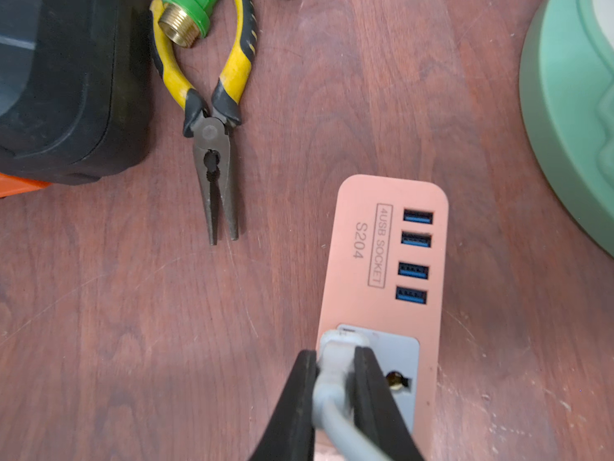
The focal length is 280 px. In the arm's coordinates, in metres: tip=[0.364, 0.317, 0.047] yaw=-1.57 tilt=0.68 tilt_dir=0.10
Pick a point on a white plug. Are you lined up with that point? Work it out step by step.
White plug: pixel (334, 378)
Spot straight below the gripper: (340, 368)
Offset right in the image ~ 0.000 m
Offset up in the image ~ 0.003 m
Image right, in the arm's axes = (cos(yaw), sin(yaw)) = (cos(-1.57), sin(-1.57)) = (0.001, -1.000)
Image up, in the arm's axes = (-sin(yaw), cos(yaw)) = (1.000, 0.001)
Move = offset right * image right + offset up * image up = 0.000 * (0.001, -1.000) + 0.003 * (1.000, 0.001) = (0.003, 0.000) m
New position = tip + move = (0.364, 0.317) + (0.003, 0.000) = (0.367, 0.317) m
Length of the move = sqrt(0.003**2 + 0.000**2) = 0.003 m
Lined up (within 0.02 m)? 0.003 < 0.02, so yes
